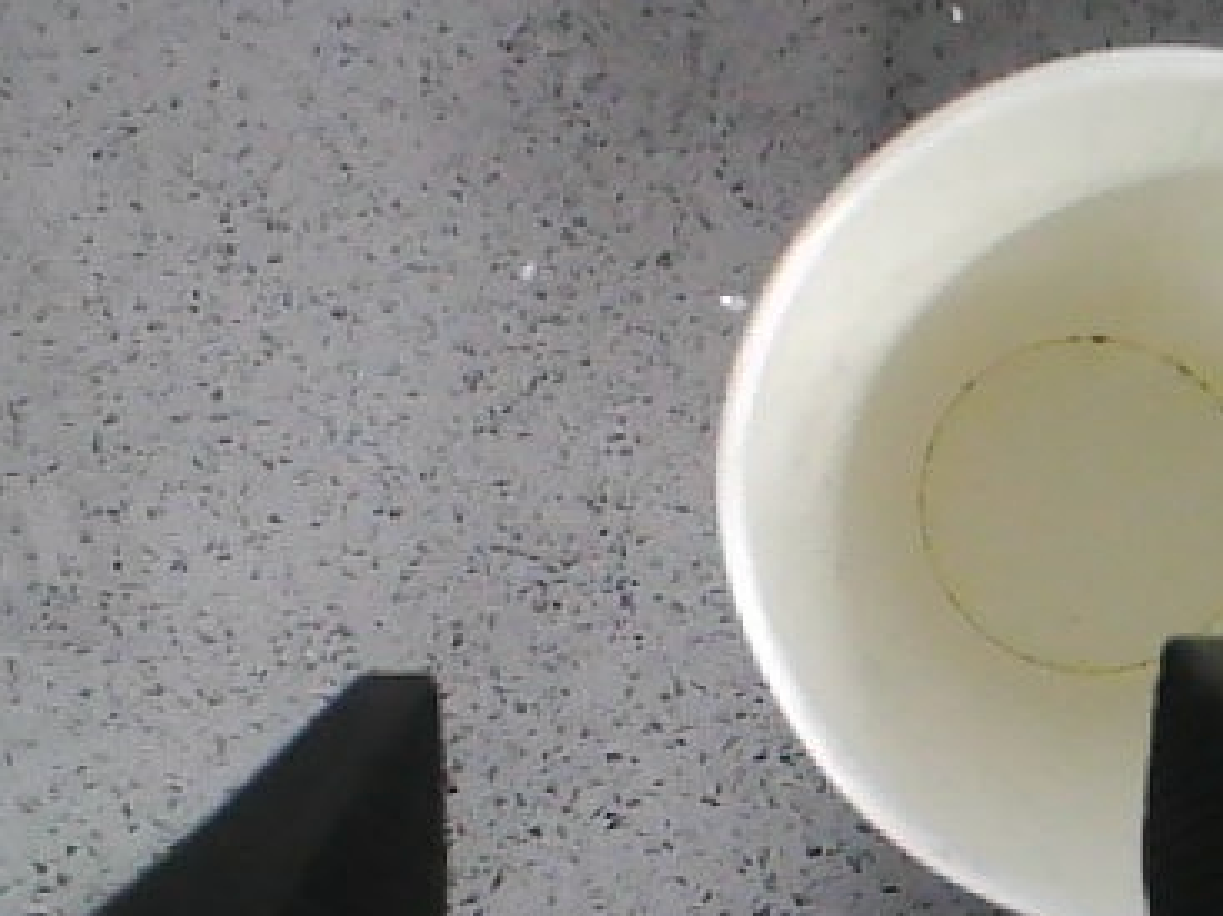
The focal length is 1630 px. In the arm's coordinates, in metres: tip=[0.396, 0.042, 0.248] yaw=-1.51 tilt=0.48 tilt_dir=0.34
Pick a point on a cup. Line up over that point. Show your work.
Cup: at (1154, 351)
Spot straight below the gripper: (855, 661)
Offset right in the picture ≈ 0.045 m
Offset up in the picture ≈ 0.043 m
Picture right, in the arm's axes = (cos(yaw), sin(yaw)) = (cos(-1.51), sin(-1.51)) = (0.061, -0.998)
Picture up, in the arm's axes = (-sin(yaw), cos(yaw)) = (0.998, 0.061)
Move = offset right × picture right + offset up × picture up = 0.045 × (0.061, -0.998) + 0.043 × (0.998, 0.061) = (0.046, -0.042) m
Target = tip + move = (0.396, 0.042) + (0.046, -0.042) = (0.442, 0.000) m
Distance to move = √(0.046² + (-0.042)²) = 0.062 m
Already lined up (within 0.02 m)? 0.062 ≥ 0.02, so no
